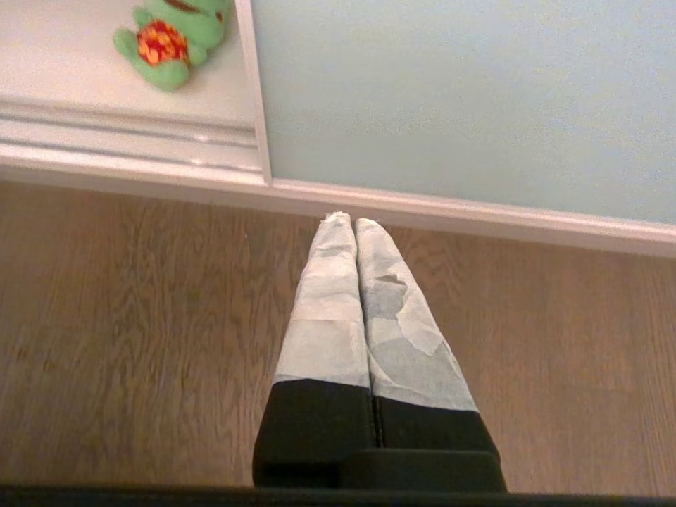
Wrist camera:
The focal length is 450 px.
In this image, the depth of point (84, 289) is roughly 63.8 cm.
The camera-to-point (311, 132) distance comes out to 51.9 cm.
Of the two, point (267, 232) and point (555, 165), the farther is point (267, 232).
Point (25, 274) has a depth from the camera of 63.6 cm.
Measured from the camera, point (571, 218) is 65.6 cm away.
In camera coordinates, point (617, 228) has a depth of 66.9 cm.
